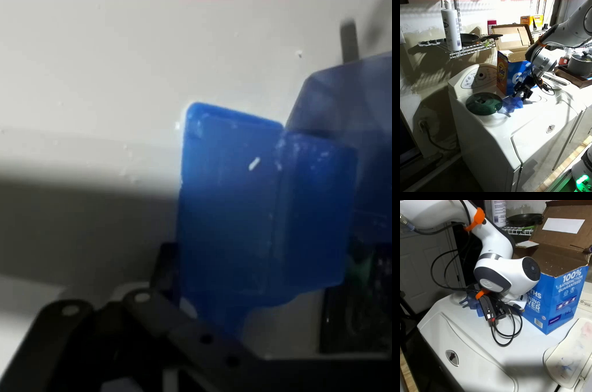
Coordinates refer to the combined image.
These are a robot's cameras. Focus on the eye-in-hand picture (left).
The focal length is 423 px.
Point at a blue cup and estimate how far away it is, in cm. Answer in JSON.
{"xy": [255, 214], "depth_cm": 15.1}
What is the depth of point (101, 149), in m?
0.139
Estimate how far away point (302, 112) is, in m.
0.202
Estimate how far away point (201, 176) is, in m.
0.155
